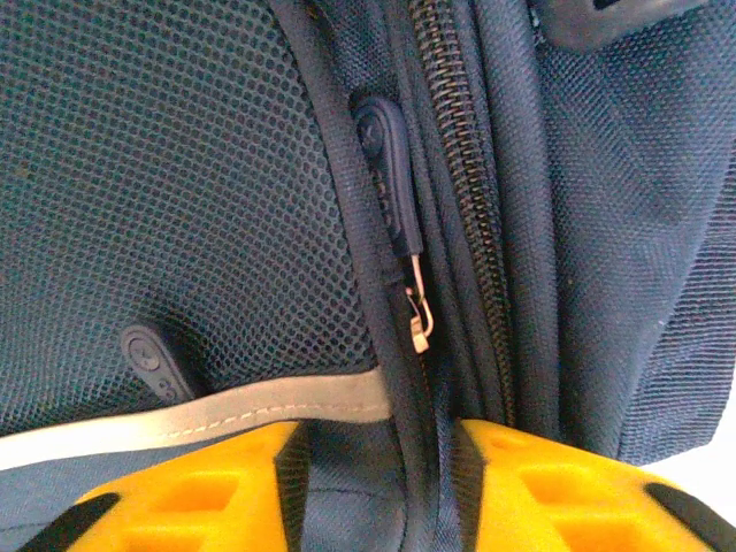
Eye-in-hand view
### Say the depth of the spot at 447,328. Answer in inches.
about 3.5 inches

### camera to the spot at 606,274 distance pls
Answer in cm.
about 8.0 centimeters

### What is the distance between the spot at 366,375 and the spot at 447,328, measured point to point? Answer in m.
about 0.019 meters

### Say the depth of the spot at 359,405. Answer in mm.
about 87 millimeters

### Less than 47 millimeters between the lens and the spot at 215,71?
no

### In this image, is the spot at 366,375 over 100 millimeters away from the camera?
no

